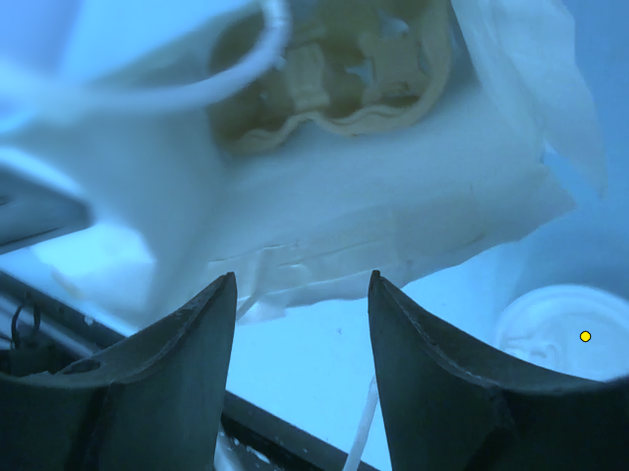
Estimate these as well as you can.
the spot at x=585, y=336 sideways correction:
Right: 16.5 cm
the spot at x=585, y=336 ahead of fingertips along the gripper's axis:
2.7 cm
